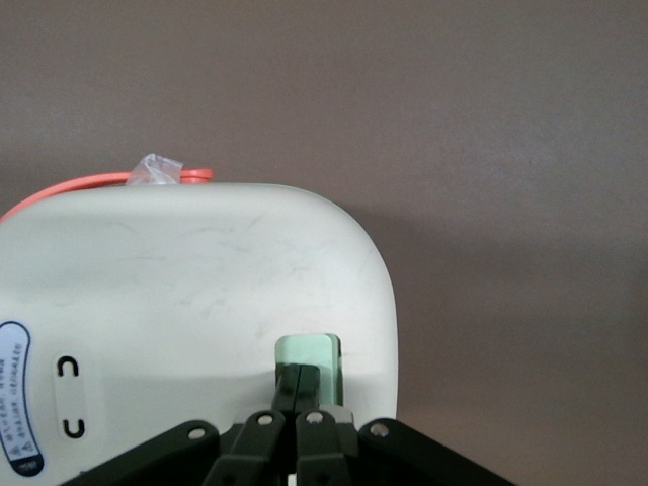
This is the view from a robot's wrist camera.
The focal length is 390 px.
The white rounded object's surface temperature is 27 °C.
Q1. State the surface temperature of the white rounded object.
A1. The white rounded object's surface temperature is 27 °C.

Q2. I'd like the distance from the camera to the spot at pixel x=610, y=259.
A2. Approximately 33.9 centimeters.

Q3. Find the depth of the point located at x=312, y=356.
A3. It's roughly 15.2 centimeters from the lens.

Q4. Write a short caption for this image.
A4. A black gripper reaches to a pale green piece on a white, rounded plastic object.

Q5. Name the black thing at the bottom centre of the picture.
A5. A robot gripper

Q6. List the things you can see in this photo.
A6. A white rounded plastic object with a label, a pale green block-like piece, an orange-red strip, a scrap of clear plastic, and a black gripper against a brownish surface.

